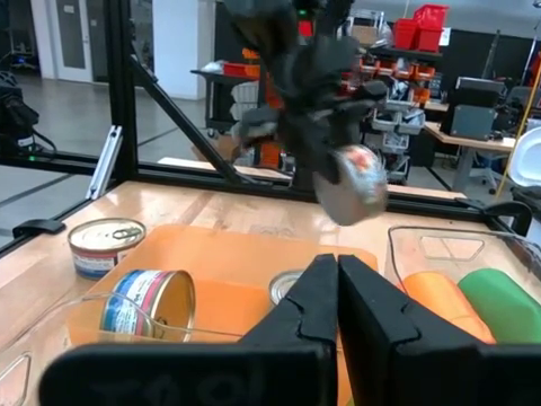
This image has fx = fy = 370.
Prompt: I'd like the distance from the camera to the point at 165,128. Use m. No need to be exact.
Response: 3.51 metres.

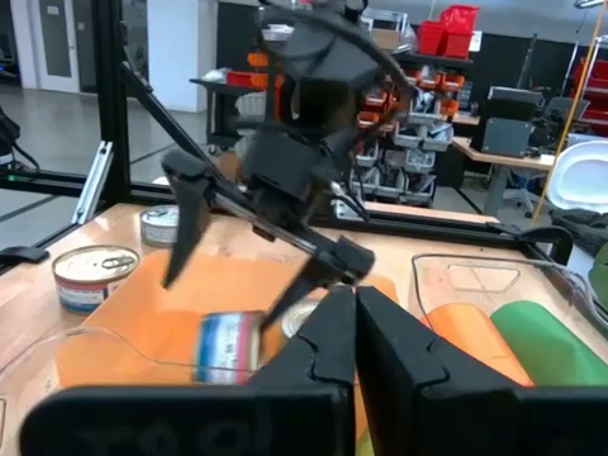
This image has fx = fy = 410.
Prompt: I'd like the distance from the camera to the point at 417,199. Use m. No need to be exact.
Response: 2.45 metres.

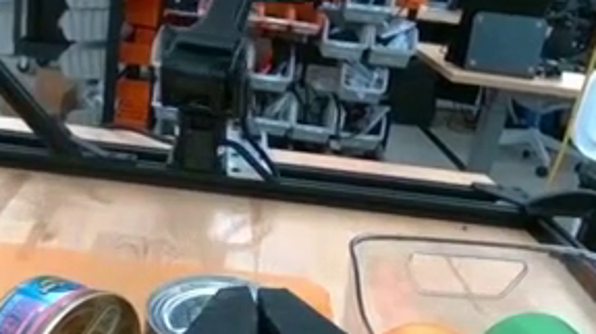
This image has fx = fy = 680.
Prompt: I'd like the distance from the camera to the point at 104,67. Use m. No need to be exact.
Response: 2.31 metres.

